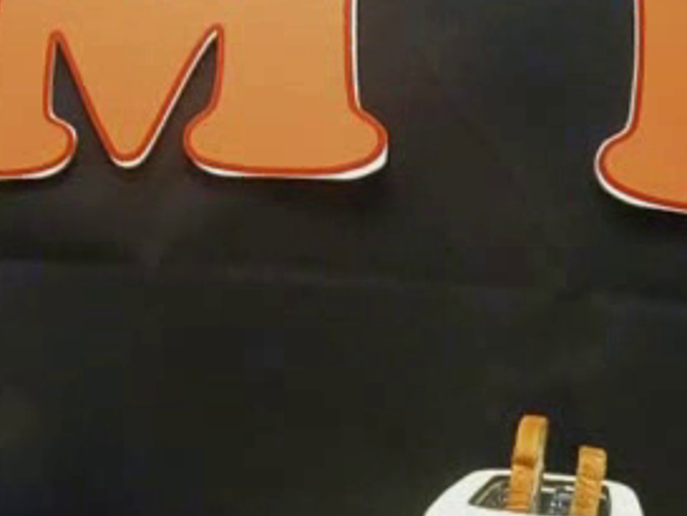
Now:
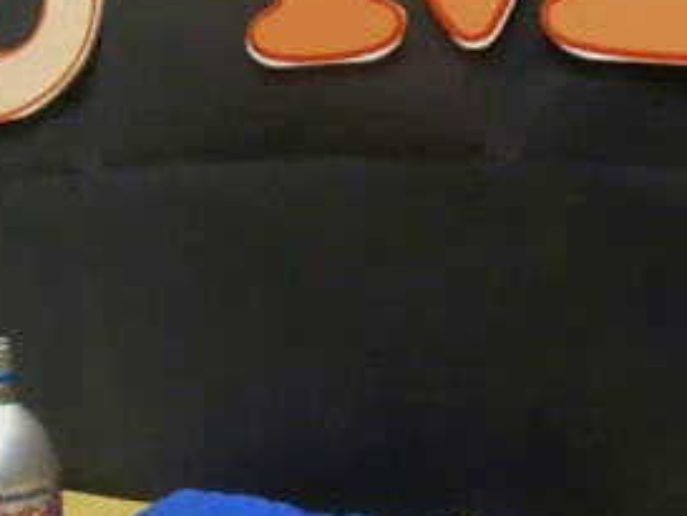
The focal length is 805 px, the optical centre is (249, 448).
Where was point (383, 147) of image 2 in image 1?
[51, 250]
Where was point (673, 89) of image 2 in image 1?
[291, 197]
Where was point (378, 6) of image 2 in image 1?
[55, 127]
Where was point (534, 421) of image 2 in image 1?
[174, 482]
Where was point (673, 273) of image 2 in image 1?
[285, 356]
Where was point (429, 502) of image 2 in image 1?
out of view
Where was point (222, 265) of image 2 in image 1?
out of view
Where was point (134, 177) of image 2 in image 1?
out of view
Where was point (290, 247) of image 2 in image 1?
out of view
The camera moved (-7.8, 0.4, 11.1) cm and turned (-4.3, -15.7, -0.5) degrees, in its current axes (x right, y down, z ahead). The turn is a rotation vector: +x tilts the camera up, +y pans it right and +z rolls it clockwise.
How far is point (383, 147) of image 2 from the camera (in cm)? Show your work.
Same point in image 1: (51, 250)
Lens distortion: too large to triangulate
Estimated depth ≈ 50.3 cm
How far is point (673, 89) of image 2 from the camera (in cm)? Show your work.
Same point in image 1: (291, 197)
Lens distortion: too large to triangulate
Estimated depth ≈ 39.2 cm
